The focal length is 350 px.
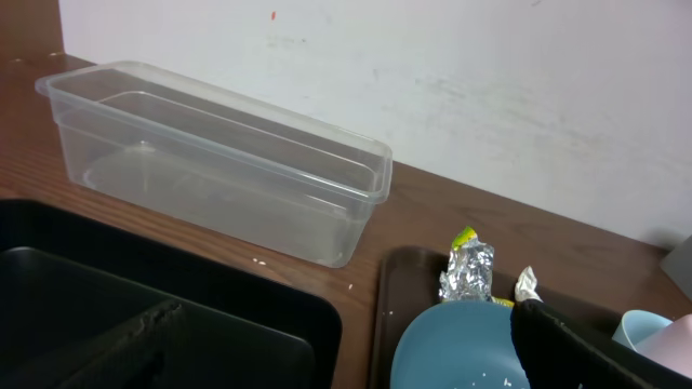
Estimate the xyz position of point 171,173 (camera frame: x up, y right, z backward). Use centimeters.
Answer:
(2.0, -16.1, -31.6)

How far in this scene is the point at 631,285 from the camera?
49.4 centimetres

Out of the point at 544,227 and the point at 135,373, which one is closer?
the point at 135,373

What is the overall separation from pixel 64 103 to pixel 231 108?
151mm

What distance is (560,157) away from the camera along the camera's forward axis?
1.941 feet

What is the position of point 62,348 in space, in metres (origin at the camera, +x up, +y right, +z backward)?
(-0.097, -0.182, -0.220)

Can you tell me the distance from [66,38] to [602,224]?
1.00m

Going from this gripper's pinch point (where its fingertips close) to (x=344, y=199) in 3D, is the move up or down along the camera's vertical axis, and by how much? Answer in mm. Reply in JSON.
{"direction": "up", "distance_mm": 30}

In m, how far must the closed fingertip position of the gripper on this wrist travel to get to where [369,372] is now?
0.20

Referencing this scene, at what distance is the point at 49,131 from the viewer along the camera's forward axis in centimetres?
41.2

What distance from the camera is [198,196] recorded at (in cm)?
32.7

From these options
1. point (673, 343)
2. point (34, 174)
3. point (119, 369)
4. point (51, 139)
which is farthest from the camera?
point (51, 139)

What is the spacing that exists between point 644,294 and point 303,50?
24.15 inches

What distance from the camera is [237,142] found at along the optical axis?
0.41 metres

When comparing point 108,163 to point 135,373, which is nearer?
point 135,373

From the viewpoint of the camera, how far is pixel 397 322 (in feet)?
1.04

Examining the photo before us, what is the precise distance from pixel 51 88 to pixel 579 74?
64.8 cm

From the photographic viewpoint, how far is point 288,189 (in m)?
0.31

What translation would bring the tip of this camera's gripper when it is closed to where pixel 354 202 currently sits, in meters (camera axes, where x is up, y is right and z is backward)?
(0.028, 0.005, -0.211)

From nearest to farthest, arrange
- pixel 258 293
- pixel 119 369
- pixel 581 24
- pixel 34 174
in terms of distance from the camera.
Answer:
pixel 119 369
pixel 258 293
pixel 34 174
pixel 581 24

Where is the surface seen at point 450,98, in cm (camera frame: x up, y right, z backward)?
(15.6, 16.2, -56.6)

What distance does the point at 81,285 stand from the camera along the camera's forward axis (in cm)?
25.9

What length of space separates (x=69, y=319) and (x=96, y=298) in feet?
0.07

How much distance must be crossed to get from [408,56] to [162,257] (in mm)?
447

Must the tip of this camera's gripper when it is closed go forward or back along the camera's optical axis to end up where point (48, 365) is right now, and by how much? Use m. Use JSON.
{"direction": "back", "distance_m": 0.035}

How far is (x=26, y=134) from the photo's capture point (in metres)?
0.40

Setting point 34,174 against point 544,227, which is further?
point 544,227
